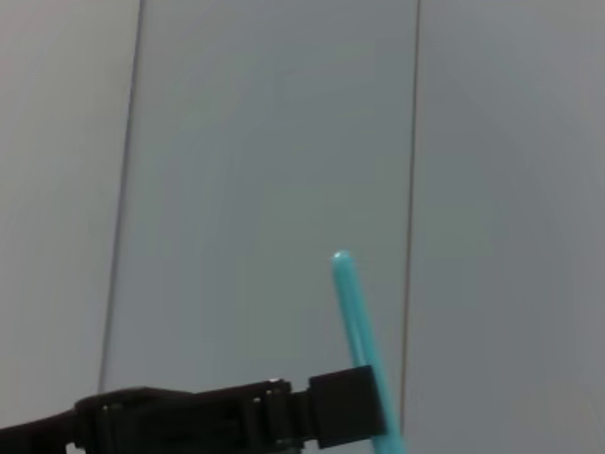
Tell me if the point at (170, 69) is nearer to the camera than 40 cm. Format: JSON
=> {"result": false}
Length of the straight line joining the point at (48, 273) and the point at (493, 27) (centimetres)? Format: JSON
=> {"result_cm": 47.8}
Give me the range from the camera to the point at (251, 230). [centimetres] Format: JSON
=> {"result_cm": 77.9}
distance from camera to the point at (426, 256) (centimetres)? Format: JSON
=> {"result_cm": 63.0}
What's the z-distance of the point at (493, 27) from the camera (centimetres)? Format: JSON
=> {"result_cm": 62.6}
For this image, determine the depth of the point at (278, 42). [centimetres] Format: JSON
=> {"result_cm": 80.0}
